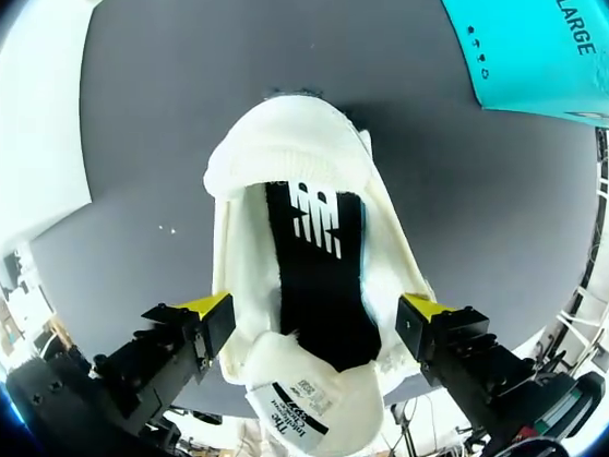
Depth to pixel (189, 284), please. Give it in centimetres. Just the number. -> 20.3
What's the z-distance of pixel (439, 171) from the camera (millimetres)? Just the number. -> 163
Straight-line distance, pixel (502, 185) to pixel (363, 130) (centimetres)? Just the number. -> 15.5
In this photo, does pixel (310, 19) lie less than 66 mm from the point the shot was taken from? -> no
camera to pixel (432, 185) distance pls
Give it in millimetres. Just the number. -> 167
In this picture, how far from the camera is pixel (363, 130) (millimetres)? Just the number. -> 155
